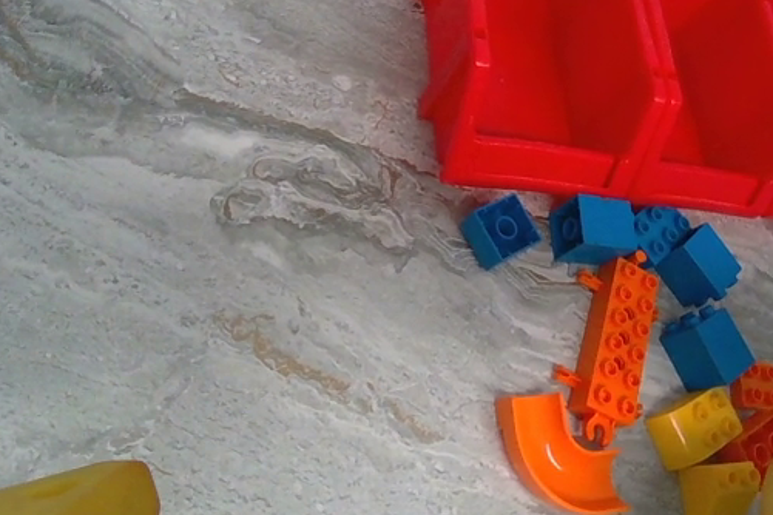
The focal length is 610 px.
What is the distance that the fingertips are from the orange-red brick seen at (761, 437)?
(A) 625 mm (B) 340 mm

(B) 340 mm

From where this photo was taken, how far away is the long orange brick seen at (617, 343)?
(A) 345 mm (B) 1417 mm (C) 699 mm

(A) 345 mm

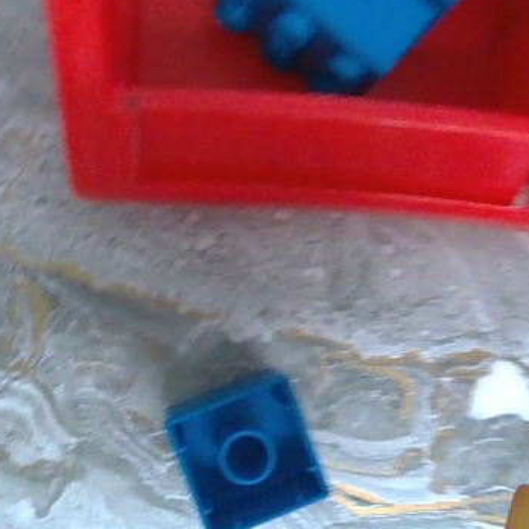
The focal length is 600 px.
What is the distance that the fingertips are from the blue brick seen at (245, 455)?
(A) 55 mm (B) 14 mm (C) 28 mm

(A) 55 mm

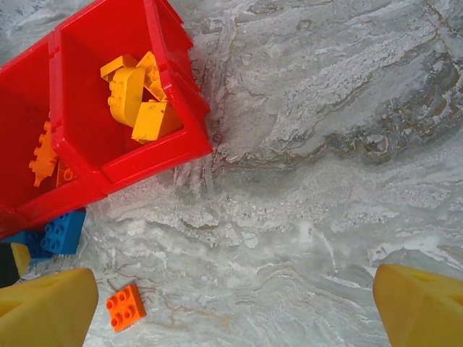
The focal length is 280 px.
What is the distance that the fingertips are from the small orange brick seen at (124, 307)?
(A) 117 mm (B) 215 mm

(B) 215 mm

